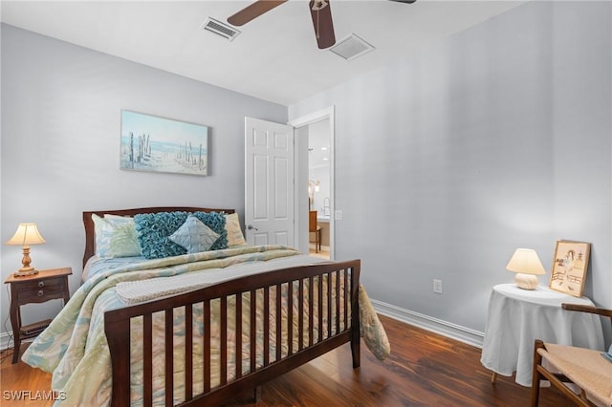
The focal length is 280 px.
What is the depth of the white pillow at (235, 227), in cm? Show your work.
Endpoints: (231, 213), (237, 246)
True span ≈ 36.0 cm
Span in pixels = sqrt((237 - 231)^2 + (246 - 213)^2) = 34 px
Depth = focal length * true span / span in pixels = 280 * 36.0 / 34 = 296.5 cm
